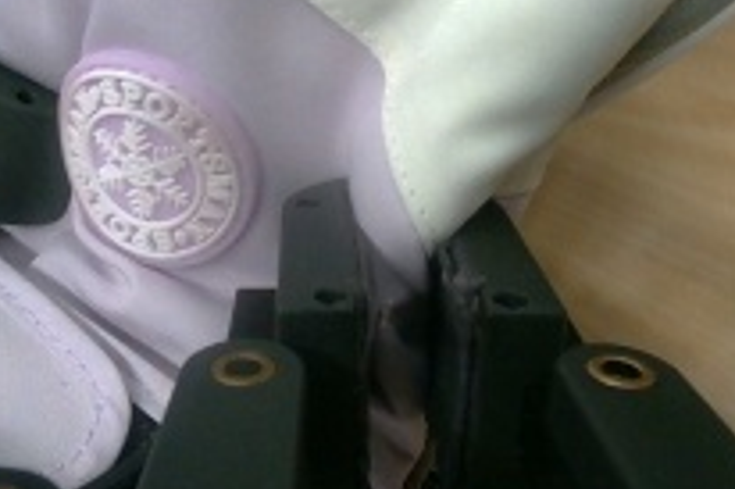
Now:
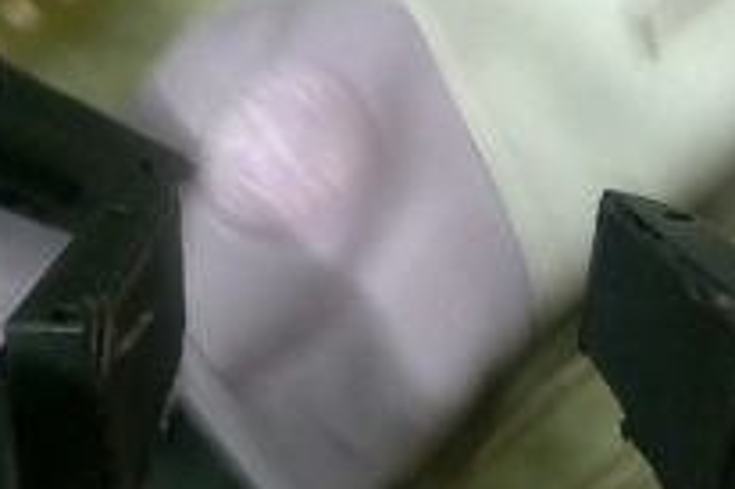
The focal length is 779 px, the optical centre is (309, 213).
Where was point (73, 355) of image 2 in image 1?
on the gripper
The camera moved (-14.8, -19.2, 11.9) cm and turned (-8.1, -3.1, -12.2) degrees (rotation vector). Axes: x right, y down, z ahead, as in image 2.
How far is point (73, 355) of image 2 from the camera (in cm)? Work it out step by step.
Match in image 1: it moves with the camera, so can't triangulate
Depth ≈ 6.6 cm
